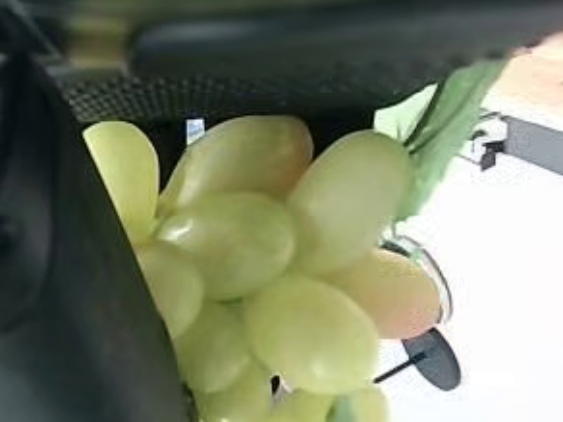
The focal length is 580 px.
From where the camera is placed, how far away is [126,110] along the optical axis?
0.314 ft

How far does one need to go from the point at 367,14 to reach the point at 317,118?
50 millimetres

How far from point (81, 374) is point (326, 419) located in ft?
0.188

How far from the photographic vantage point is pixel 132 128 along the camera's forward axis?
4.07 inches

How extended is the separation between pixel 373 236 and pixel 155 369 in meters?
0.051

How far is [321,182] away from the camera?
0.363 feet

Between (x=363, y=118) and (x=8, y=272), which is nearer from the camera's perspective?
(x=8, y=272)

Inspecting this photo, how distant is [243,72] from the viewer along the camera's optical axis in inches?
3.00

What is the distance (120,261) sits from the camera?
71mm

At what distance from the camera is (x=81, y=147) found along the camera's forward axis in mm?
65

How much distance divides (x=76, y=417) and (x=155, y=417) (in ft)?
0.046

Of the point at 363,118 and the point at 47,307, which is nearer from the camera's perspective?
the point at 47,307

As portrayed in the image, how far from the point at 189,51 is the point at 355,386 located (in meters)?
0.071

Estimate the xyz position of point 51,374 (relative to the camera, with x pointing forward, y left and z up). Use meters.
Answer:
(0.062, 0.027, -0.019)

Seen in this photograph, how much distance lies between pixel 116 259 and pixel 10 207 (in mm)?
18

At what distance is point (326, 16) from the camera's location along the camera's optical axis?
2.41 inches

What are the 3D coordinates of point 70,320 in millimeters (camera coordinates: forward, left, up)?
(62, 24, -12)

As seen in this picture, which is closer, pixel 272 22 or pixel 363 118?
pixel 272 22

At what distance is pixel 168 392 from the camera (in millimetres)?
81

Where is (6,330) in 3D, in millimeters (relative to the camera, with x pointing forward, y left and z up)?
(57, 29, -12)

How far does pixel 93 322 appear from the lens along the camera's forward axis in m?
0.065
